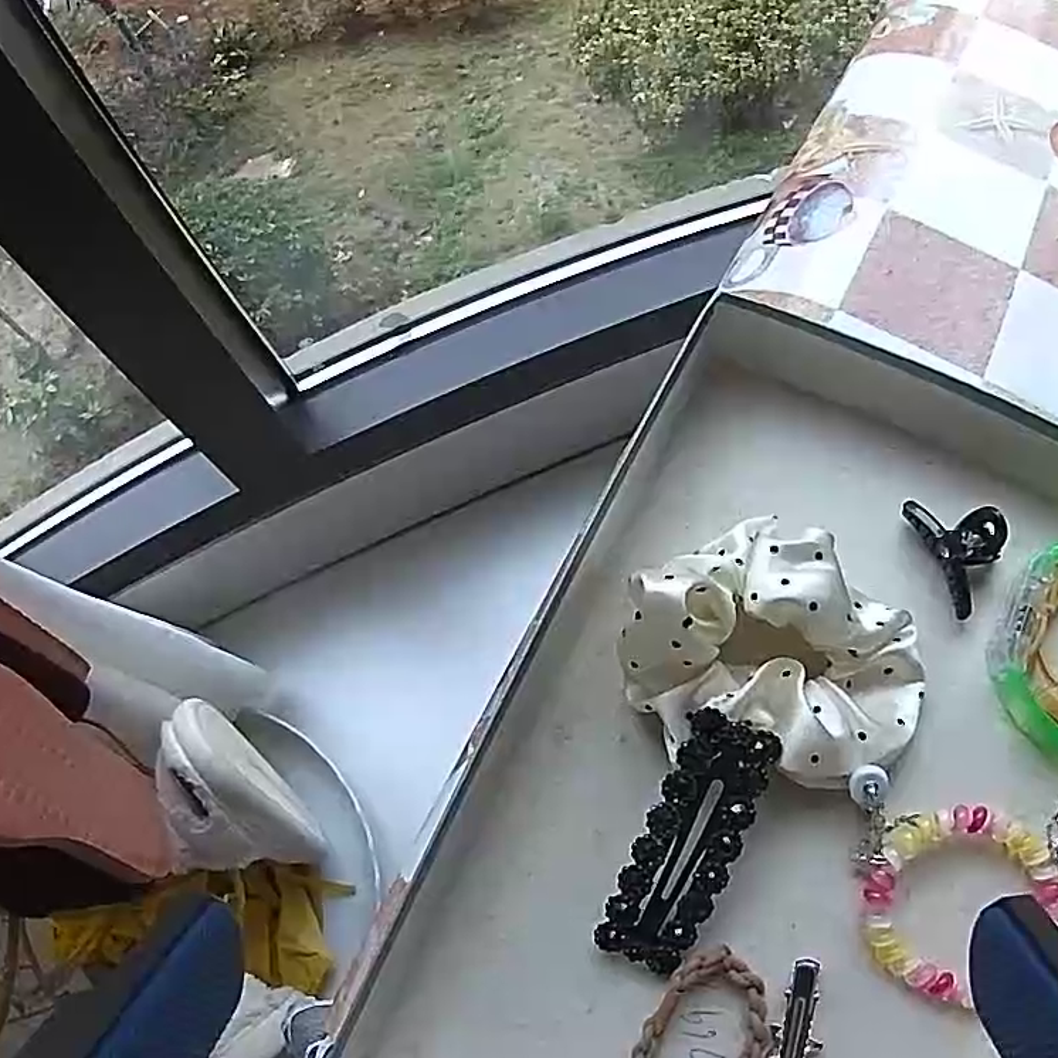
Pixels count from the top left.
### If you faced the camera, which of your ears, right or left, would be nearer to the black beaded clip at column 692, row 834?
left

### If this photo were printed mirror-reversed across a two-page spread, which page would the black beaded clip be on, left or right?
left

